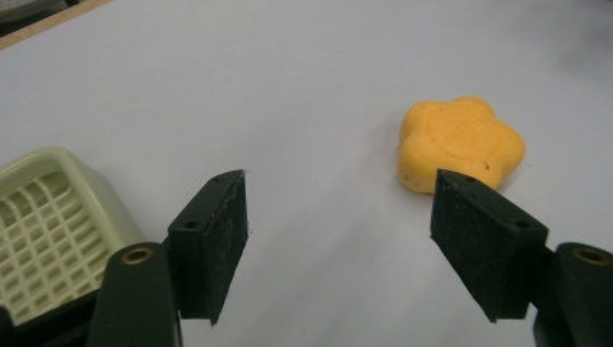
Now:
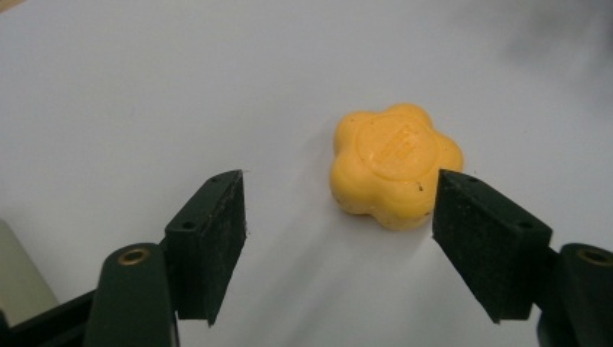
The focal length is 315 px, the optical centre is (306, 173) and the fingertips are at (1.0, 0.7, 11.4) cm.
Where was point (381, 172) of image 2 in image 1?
[450, 151]
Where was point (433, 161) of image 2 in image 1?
[497, 145]
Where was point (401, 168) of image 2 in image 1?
[468, 149]
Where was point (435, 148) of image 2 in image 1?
[500, 134]
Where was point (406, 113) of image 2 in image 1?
[472, 104]
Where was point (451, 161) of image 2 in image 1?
[515, 146]
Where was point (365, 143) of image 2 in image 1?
[435, 127]
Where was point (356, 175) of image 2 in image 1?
[427, 152]
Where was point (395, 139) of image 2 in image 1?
[462, 125]
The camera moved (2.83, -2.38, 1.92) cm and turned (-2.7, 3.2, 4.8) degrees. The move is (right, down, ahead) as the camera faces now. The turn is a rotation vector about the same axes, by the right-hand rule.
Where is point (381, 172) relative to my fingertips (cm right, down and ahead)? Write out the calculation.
Same point in image 1: (450, 151)
Lens distortion: small
Without the rotation = (450, 151) rotated by (2.7, -3.2, -4.8) degrees = (427, 126)
Shift in x = 427 - 381 = 46 px
Pixels from centre = 427 - 306 = 121 px
Depth = (focal length * move right - pixels from centre * move ahead) / shift = (315 * 2.83 - 121 * 1.92) / 46 = (891.45 - 232.32) / 46 = 659.13 / 46 = 14.3 cm
Right of the camera = (x - centre x) * depth / focal length = (381 - 306) * 14.3 / 315 = 3.4 cm
Down from the camera = (y - centre y) * depth / focal length = (172 - 173) * 14.3 / 315 = 0.0 cm
Offset = (right, down, depth) - fingertips = (3.4, 0.0, 14.3) - (1.0, 0.7, 11.4) = (2.4, -0.7, 2.9) cm
Between the fingers? no
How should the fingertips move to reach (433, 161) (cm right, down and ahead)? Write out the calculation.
Same point in image 1: (497, 145)
Lens distortion: small
Without the rotation = (497, 145) rotated by (2.7, -3.2, -4.8) degrees = (471, 116)
Shift in y = 116 - 161 = -45 px
Pixels from centre = 116 - 173 = -57 px
Depth = (focal length * move down - pixels from centre * move ahead) / shift = (315 * (-2.38) - (-57) * 1.92) / (-45) = (-749.7 - (-109.44)) / (-45) = -640.26 / (-45) = 14.2 cm
Right of the camera = (x - centre x) * depth / focal length = (433 - 306) * 14.2 / 315 = 5.7 cm
Down from the camera = (y - centre y) * depth / focal length = (161 - 173) * 14.2 / 315 = -0.5 cm
Offset = (right, down, depth) - fingertips = (5.7, -0.5, 14.2) - (1.0, 0.7, 11.4) = (4.7, -1.2, 2.8) cm
Between the fingers? no
